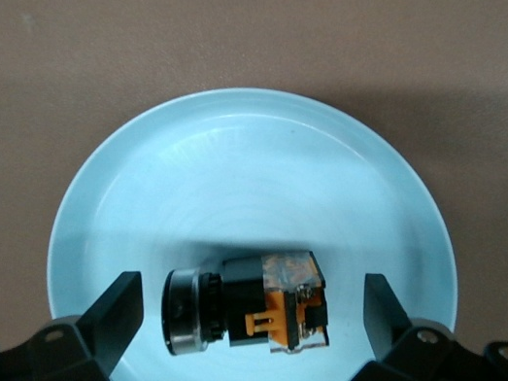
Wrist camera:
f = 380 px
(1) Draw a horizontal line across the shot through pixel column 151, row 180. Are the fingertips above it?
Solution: No.
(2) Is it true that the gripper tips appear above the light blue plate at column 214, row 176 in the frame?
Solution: No.
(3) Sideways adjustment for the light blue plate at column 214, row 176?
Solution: The TCP must translate sideways to align with the light blue plate at column 214, row 176, by 19 mm to the left.
